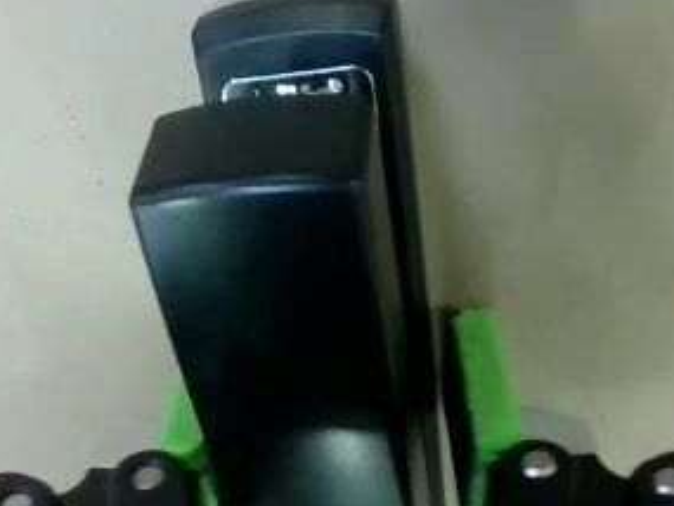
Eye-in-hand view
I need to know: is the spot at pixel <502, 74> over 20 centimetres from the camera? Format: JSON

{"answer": false}

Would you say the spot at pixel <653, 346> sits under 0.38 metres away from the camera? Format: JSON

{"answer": true}

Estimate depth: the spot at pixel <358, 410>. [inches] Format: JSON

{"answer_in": 4.3}

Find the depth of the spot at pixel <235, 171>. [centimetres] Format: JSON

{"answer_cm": 9.5}

